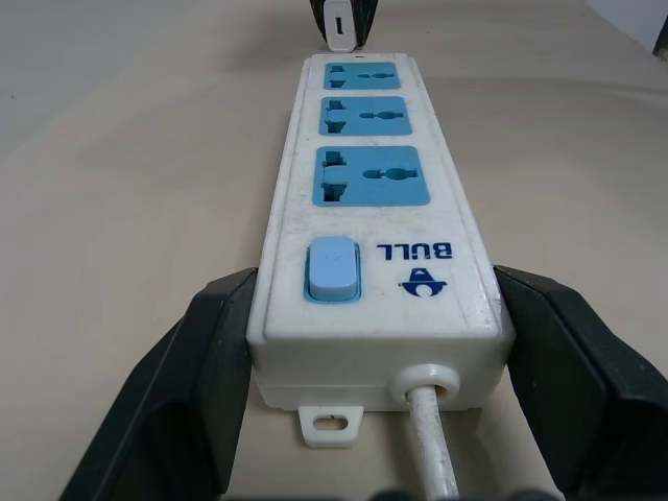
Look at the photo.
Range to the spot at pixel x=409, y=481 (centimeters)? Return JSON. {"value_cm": 8.9}
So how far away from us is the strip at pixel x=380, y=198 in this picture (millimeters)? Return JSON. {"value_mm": 111}
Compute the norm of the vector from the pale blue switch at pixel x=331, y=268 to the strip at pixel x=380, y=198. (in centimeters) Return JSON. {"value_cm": 3.2}
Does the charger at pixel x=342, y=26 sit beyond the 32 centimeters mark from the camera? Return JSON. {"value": false}
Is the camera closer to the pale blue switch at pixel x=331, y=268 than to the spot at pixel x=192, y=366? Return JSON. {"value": false}
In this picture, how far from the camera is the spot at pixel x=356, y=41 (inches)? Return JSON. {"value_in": 8.5}
